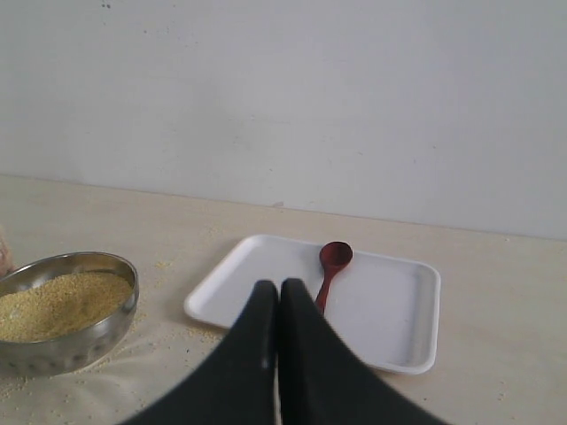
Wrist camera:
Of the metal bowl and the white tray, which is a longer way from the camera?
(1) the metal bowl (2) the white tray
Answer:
(2)
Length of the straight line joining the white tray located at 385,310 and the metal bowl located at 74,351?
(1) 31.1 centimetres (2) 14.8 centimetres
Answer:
(1)
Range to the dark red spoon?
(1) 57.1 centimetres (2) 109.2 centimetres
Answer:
(1)
